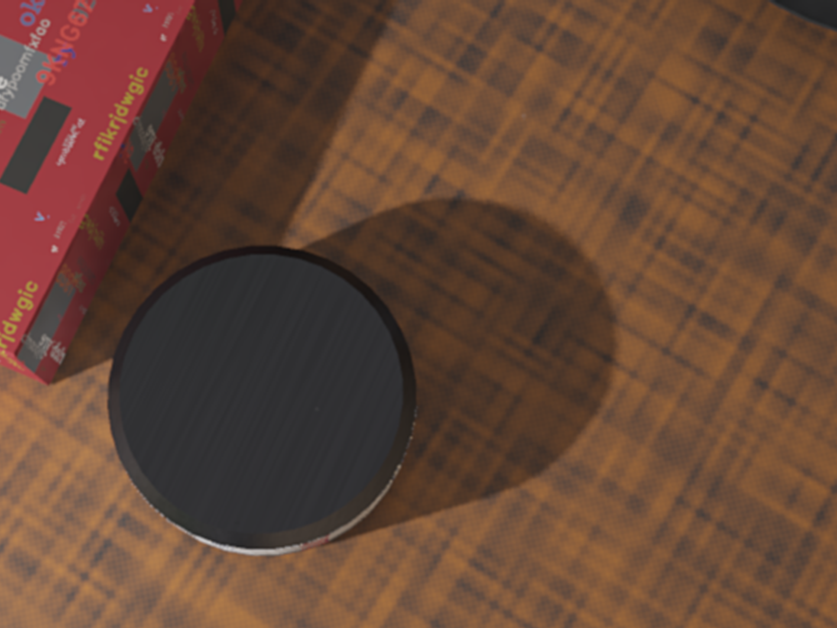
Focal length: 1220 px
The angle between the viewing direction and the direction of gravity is 15 deg.
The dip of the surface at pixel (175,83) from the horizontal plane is 90 deg.
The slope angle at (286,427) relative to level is 0 deg.
